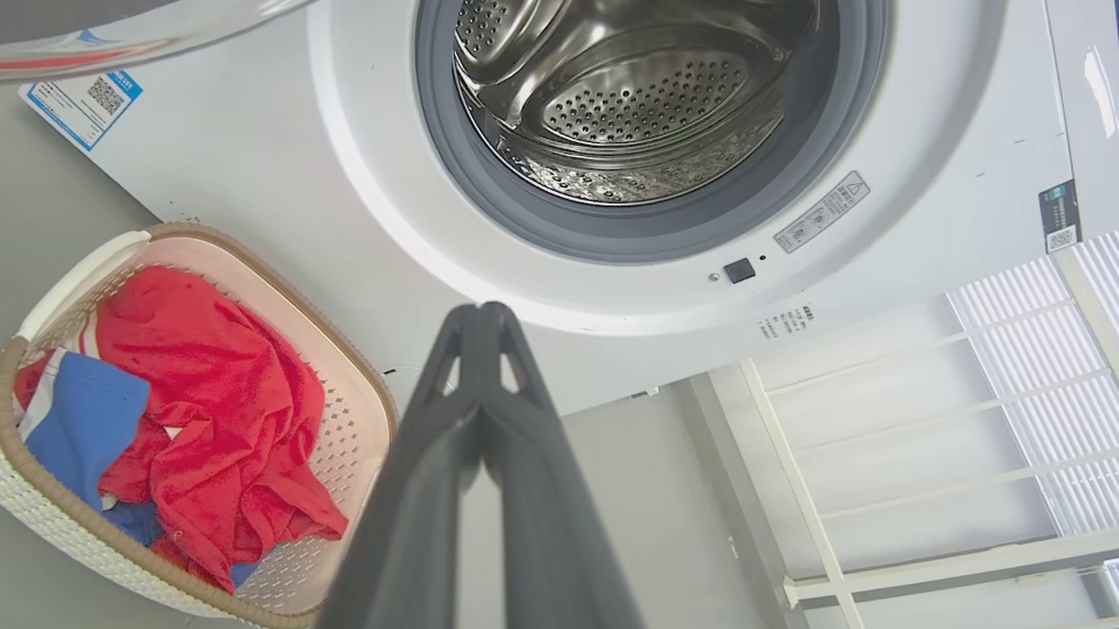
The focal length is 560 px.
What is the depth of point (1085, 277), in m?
1.469
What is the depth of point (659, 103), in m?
0.802
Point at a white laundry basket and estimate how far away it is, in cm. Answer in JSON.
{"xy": [25, 488], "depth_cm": 32.9}
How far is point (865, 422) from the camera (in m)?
1.795
